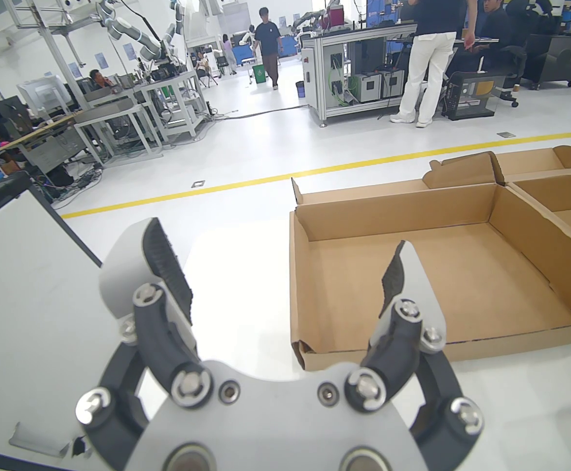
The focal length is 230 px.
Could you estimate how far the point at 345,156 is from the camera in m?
2.218

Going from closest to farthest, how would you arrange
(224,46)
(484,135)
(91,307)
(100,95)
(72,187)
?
1. (91,307)
2. (484,135)
3. (72,187)
4. (100,95)
5. (224,46)

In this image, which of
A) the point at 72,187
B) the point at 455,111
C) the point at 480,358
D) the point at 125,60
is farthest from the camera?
the point at 125,60

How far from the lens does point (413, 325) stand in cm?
7.7

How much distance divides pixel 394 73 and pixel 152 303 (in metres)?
3.463

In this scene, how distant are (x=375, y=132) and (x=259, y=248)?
2585 mm

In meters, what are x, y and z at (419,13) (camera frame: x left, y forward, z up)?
(-1.107, 1.751, 1.825)

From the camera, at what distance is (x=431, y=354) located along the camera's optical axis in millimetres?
78

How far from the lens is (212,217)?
1841mm

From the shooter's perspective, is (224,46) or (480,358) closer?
(480,358)

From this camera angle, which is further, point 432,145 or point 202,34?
point 202,34

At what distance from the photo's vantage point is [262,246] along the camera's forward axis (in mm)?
418

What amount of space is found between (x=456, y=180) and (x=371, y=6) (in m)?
3.805

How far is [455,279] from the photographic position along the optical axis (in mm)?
303

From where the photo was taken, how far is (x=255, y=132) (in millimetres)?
3070

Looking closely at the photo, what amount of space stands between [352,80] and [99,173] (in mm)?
3532

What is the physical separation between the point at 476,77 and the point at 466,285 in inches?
126.11

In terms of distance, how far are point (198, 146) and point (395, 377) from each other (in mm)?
3448

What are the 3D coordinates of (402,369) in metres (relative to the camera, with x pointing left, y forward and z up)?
(-0.034, 0.067, -0.039)

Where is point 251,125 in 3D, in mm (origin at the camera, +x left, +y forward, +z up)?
(497, 3329, 1619)

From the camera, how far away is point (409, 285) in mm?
93

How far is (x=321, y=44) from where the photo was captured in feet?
7.665

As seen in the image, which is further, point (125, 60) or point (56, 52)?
point (125, 60)
